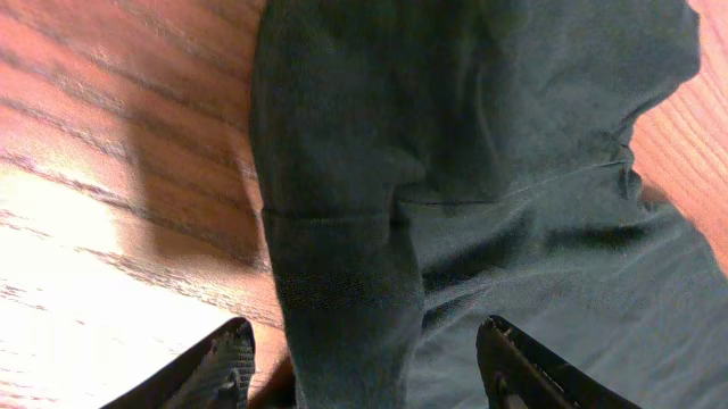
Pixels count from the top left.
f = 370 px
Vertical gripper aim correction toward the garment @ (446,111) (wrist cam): up
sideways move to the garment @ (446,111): right 27 mm
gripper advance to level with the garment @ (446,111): 53 mm
